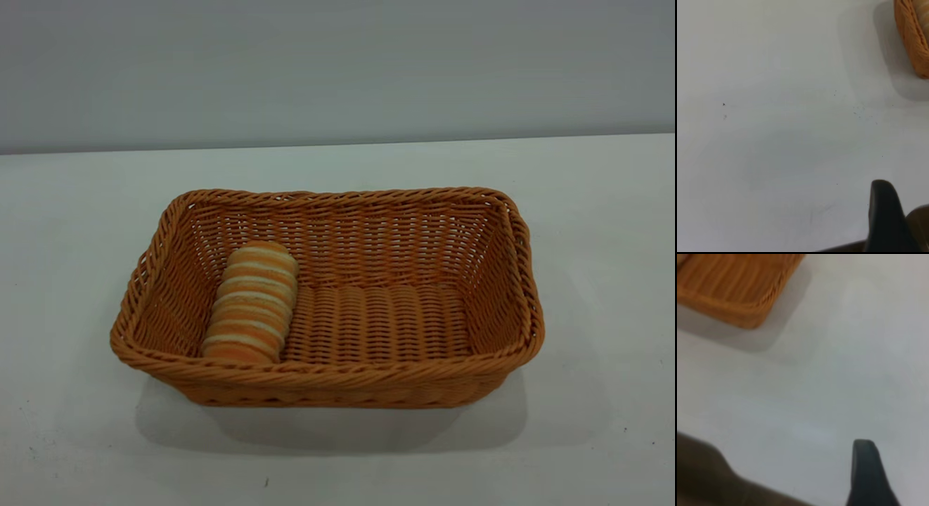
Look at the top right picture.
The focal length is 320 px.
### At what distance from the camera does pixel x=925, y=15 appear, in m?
0.475

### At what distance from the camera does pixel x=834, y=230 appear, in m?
0.400

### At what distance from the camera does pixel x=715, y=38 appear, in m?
0.536

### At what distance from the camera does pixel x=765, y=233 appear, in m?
0.401

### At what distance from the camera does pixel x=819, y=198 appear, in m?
0.418

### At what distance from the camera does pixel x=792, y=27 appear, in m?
0.545

